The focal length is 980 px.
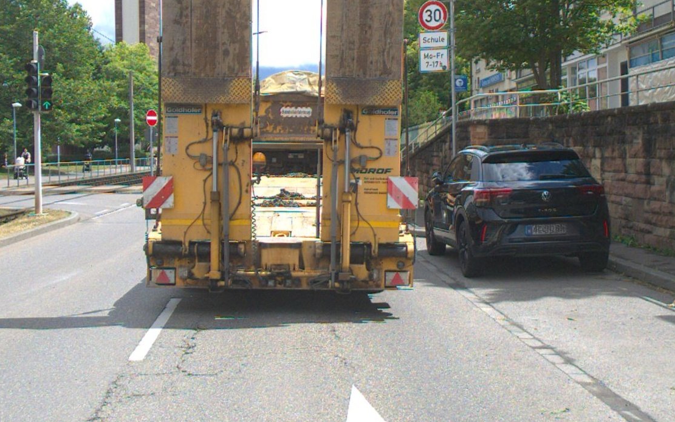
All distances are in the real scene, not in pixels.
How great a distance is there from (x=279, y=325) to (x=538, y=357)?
2.38 meters

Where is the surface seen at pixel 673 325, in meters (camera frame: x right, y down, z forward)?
(2.87, 0.93, 8.59)

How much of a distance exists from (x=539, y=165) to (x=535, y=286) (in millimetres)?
1502

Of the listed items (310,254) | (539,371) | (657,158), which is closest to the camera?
(539,371)

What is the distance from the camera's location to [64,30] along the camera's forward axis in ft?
205

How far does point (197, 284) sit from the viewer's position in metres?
9.21

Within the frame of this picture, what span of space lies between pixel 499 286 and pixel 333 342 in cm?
383

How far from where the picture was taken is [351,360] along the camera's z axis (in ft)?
24.3

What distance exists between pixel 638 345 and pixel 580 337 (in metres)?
0.60

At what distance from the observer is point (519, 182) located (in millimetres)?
11768

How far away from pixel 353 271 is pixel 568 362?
2.28 m

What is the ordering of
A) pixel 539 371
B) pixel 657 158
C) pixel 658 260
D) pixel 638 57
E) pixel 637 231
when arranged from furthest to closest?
pixel 638 57, pixel 637 231, pixel 657 158, pixel 658 260, pixel 539 371

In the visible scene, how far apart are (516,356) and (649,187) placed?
6.58 meters

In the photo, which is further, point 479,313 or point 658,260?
point 658,260

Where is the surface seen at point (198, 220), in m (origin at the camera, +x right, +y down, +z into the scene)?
(-1.30, 0.08, 9.10)

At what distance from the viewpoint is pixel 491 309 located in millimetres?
9689

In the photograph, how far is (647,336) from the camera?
8.29 m

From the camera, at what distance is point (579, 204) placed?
1182cm

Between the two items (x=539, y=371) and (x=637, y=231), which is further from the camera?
(x=637, y=231)

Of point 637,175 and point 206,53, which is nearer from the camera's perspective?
point 206,53

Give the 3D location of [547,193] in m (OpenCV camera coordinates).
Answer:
(2.48, -0.20, 11.70)

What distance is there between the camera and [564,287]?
11.0 meters

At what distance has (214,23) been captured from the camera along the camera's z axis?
875 cm
